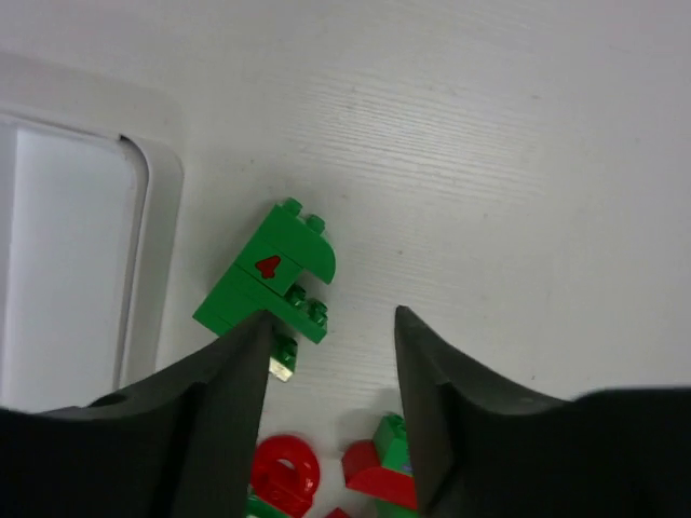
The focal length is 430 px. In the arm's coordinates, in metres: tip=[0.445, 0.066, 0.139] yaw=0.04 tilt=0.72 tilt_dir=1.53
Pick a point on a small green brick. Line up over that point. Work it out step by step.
Small green brick: at (390, 436)
Where the gripper would land: (328, 278)
Error right in the image ≈ 0.035 m
Error up in the image ≈ -0.102 m
Image right, in the arm's axes = (cos(yaw), sin(yaw)) = (cos(0.04), sin(0.04)) = (0.999, 0.040)
Image up, in the arm's axes = (-sin(yaw), cos(yaw)) = (-0.040, 0.999)
Move = error right × image right + error up × image up = 0.035 × (0.999, 0.040) + (-0.102) × (-0.040, 0.999) = (0.039, -0.100) m
Target = tip + move = (0.445, 0.066) + (0.039, -0.100) = (0.484, -0.034) m
Length of the move = √(0.039² + (-0.100)²) = 0.107 m
Already lined up (within 0.02 m)? 0.107 ≥ 0.02, so no
